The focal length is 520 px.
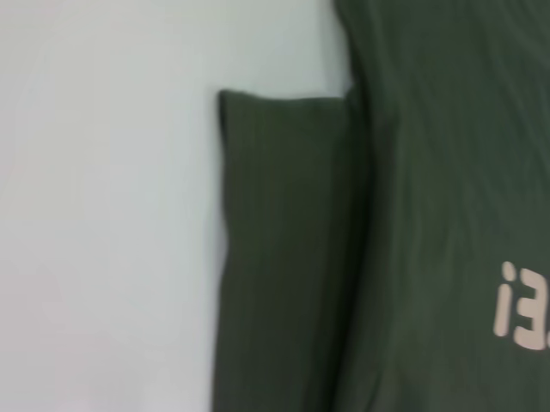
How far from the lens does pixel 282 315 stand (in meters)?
0.252

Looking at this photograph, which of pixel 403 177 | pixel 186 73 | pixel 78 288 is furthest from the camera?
pixel 403 177

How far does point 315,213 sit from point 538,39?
0.346 m

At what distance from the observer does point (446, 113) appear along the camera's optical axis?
37.1 cm

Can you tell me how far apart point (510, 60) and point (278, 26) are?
24.7cm

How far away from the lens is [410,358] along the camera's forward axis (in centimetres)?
29.0

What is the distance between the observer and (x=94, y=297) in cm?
20.3

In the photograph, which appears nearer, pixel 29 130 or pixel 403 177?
pixel 29 130

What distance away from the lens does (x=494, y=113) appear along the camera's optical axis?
0.409 meters

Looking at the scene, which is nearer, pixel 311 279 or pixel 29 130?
pixel 29 130

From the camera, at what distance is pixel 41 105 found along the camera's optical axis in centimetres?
20.9

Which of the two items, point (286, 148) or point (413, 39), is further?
point (413, 39)

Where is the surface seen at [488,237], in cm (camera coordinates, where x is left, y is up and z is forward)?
(-15.1, -1.9, 36.4)

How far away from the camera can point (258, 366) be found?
9.39 inches

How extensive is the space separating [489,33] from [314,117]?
23.0 centimetres

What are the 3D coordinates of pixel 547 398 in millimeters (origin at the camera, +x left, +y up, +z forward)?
(-192, -131, 364)

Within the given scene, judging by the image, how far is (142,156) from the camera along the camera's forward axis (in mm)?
229

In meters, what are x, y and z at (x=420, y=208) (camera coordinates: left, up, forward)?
(-0.094, 0.001, 0.325)

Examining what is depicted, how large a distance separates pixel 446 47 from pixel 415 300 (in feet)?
0.658

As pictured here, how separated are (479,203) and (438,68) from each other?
10.2cm

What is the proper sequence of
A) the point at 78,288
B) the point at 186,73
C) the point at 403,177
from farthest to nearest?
the point at 403,177
the point at 186,73
the point at 78,288

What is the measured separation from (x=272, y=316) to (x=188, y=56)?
0.132 meters

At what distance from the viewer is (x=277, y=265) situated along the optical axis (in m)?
0.257
